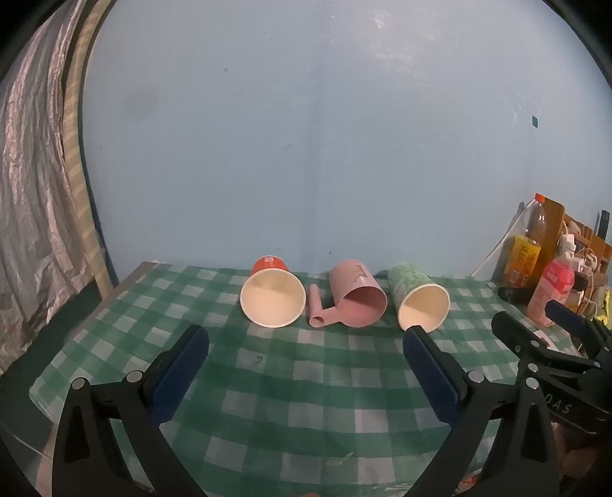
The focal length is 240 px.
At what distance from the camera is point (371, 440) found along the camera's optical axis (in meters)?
0.171

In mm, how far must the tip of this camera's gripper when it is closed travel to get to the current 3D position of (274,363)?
162

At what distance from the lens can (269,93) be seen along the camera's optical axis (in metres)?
0.325

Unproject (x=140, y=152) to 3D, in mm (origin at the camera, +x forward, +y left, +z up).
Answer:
(351, 324, 210)

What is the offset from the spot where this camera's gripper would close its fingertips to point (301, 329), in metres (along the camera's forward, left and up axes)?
(0.188, 0.003, -0.066)

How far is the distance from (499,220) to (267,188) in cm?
54.5

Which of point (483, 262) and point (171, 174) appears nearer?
point (171, 174)

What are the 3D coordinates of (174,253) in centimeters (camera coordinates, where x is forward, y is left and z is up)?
(44.6, 27.3, 0.9)

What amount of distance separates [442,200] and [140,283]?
24.20 inches

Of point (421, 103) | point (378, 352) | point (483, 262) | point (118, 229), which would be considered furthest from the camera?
point (483, 262)

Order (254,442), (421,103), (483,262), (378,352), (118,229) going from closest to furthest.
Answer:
1. (254,442)
2. (378,352)
3. (421,103)
4. (118,229)
5. (483,262)

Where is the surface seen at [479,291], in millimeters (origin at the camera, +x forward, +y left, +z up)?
(439, -413, -78)

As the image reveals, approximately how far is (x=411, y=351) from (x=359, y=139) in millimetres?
372

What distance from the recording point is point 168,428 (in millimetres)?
155

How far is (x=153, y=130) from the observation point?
0.336 meters

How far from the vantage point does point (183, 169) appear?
14.78 inches

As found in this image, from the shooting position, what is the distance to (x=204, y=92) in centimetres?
31.5

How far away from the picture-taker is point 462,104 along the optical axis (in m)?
0.316

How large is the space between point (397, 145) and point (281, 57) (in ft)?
0.854

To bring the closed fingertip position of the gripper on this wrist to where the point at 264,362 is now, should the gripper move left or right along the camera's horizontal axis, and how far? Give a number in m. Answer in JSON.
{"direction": "left", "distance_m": 0.047}

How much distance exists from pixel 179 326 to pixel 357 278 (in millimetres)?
262

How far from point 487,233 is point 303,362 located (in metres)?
0.509

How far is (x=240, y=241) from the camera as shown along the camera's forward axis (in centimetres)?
43.9

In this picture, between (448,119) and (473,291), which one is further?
(473,291)

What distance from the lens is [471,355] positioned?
0.269 metres

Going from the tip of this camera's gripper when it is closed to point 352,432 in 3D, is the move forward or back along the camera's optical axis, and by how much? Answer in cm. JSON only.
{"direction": "forward", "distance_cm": 5.0}

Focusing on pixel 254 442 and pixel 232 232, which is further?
pixel 232 232
